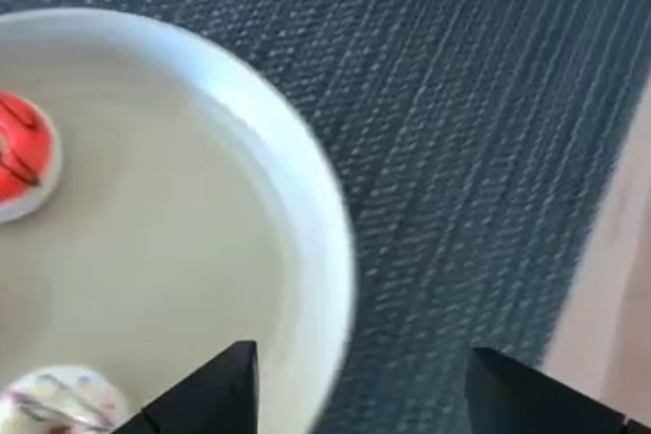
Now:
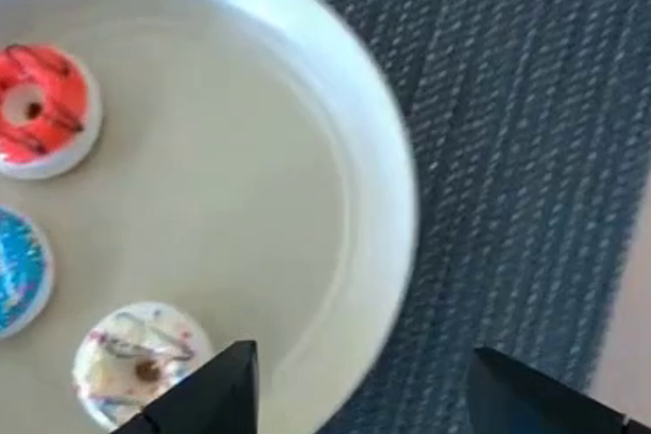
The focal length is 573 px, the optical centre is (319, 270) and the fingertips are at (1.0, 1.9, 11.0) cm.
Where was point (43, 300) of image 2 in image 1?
out of view
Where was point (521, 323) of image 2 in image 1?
[435, 432]
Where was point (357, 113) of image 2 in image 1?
[309, 213]
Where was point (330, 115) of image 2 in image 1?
[282, 206]
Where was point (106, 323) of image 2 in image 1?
[27, 383]
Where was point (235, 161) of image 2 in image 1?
[184, 238]
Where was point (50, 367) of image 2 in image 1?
out of view
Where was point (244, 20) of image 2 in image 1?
[214, 108]
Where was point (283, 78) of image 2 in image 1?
[242, 167]
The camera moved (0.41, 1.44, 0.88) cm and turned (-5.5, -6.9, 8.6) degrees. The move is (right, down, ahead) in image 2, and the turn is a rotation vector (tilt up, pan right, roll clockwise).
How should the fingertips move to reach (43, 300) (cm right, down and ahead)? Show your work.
In image 1: out of view, so can't triangulate
Depth: about 21.6 cm
Right of the camera = (x - centre x) * depth / focal length = (43 - 319) * 21.6 / 573 = -10.4 cm
Down from the camera = (y - centre y) * depth / focal length = (300 - 270) * 21.6 / 573 = 1.1 cm
Offset = (right, down, depth) - fingertips = (-10.4, 1.1, 21.6) - (1.0, 1.9, 11.0) = (-11.4, -0.8, 10.6) cm
If I closed now, would that point be between the fingertips? no
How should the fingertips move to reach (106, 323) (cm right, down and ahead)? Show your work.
In image 1: (27, 383)
Lens distortion: small
With the camera's turn undone = (27, 383) rotated by (5.5, 6.9, -8.6) degrees = (128, 357)
Shift in y = 357 - 323 = 34 px
Pixels from centre = 357 - 270 = 87 px
Depth = (focal length * move down - pixels from centre * move ahead) / shift = (573 * 1.44 - 87 * 0.88) / 34 = (825.12 - 76.56) / 34 = 748.56 / 34 = 22.0 cm
Right of the camera = (x - centre x) * depth / focal length = (106 - 319) * 22.0 / 573 = -8.2 cm
Down from the camera = (y - centre y) * depth / focal length = (323 - 270) * 22.0 / 573 = 2.0 cm
Offset = (right, down, depth) - fingertips = (-8.2, 2.0, 22.0) - (1.0, 1.9, 11.0) = (-9.2, 0.1, 11.0) cm
If I closed now, would that point be between the fingertips? no
